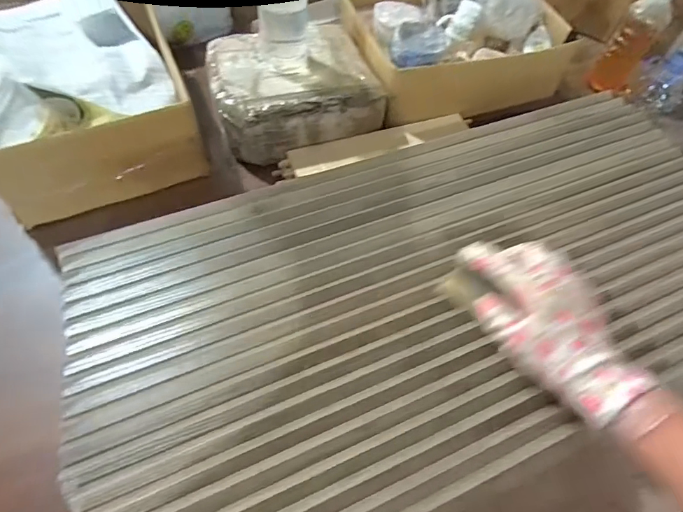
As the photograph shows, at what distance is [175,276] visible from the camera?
1.417 ft

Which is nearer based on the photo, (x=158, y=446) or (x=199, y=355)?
(x=158, y=446)

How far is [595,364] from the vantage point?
32.4cm

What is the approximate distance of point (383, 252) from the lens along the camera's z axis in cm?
44.6

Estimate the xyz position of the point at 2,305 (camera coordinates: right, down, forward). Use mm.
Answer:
(-486, 71, 615)

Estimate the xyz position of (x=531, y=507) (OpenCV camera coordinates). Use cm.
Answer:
(15.4, 20.4, 34.8)

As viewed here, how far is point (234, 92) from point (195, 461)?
1.452ft

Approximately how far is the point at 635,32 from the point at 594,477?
67.2 centimetres

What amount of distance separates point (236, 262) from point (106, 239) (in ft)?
0.513

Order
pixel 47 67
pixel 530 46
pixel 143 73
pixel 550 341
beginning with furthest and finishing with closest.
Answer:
1. pixel 530 46
2. pixel 143 73
3. pixel 47 67
4. pixel 550 341

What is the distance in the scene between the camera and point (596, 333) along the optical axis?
33.9 centimetres

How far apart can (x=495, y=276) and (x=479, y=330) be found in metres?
0.052

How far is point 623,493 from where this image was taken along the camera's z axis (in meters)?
0.405

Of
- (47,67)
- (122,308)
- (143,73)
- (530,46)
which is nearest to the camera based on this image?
(122,308)

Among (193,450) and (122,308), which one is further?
(122,308)

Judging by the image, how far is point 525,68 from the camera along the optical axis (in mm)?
667

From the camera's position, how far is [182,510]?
318 millimetres

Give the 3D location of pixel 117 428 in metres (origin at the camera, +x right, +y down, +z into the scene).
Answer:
(-0.182, 0.140, 0.349)

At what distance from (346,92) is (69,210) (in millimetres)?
380

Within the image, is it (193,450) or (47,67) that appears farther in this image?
(47,67)

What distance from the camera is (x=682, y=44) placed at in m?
0.726

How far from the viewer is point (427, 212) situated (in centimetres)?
48.7

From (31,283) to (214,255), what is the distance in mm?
390
